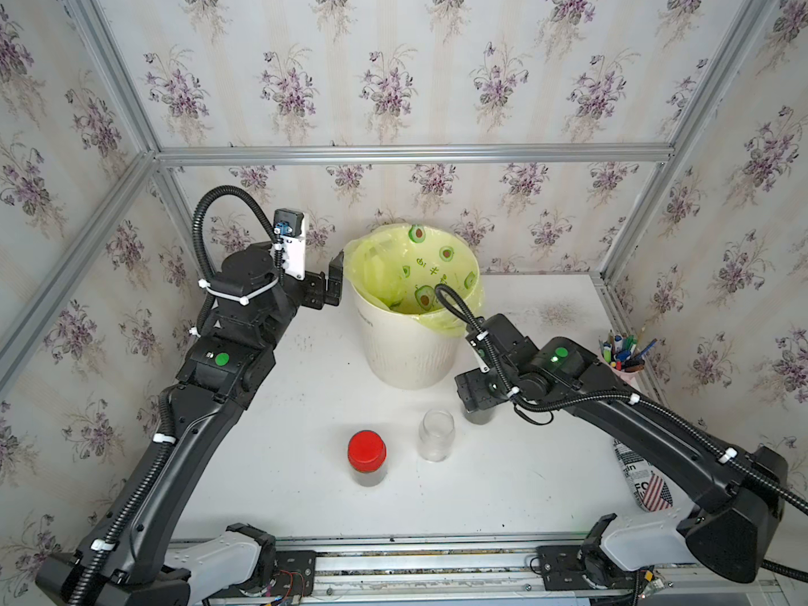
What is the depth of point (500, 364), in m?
0.570
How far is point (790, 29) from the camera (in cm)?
72.0
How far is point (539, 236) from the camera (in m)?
1.194
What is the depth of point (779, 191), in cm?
75.3
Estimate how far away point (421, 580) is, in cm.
74.1
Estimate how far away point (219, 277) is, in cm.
44.9
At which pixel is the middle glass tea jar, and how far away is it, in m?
(434, 440), 0.895 m
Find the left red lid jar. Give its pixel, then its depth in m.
(367, 450), 0.772 m
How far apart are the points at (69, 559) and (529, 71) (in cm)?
105.3
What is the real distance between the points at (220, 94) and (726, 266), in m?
1.120
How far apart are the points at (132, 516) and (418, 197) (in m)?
0.913
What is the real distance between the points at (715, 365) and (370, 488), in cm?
77.8
